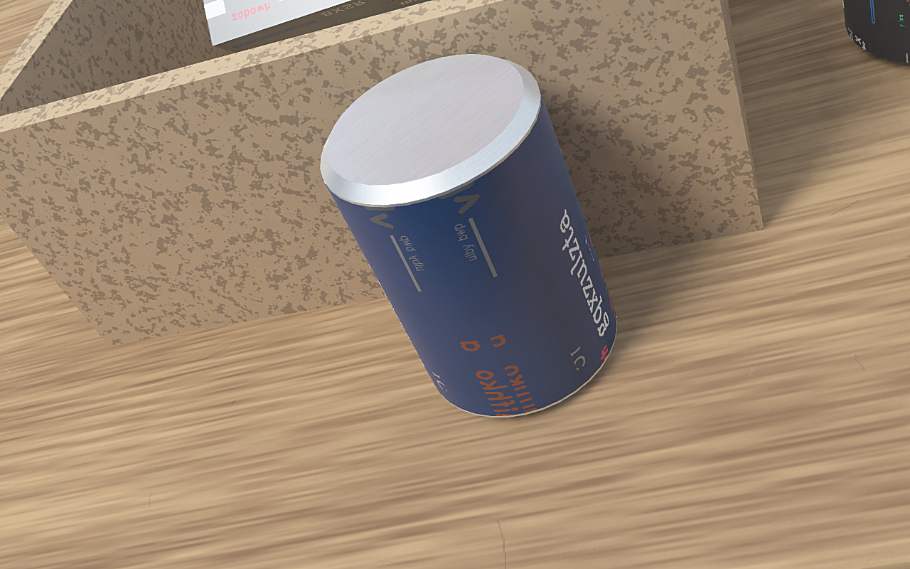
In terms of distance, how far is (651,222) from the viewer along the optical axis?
40.0 centimetres

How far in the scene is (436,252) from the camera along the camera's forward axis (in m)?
0.315

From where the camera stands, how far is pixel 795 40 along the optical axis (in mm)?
476

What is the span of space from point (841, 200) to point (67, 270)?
32.3cm

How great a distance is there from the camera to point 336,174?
0.319m

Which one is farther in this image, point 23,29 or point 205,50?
point 23,29

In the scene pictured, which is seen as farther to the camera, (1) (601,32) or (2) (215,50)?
(2) (215,50)

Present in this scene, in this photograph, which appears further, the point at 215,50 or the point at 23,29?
the point at 23,29

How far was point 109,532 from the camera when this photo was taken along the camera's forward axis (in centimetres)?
40.0

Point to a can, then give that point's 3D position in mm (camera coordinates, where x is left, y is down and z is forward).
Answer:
(474, 232), at (-6, -16, 311)

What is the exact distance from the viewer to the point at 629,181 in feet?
1.271

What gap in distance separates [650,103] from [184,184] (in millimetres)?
184

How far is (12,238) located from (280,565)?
0.329 meters

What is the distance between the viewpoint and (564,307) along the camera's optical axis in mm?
344

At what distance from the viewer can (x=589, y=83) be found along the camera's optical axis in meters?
0.360

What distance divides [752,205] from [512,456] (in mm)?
131

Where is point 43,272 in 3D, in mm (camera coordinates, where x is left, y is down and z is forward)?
(221, -6, 557)

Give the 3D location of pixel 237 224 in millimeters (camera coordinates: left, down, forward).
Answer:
(89, -25, 424)
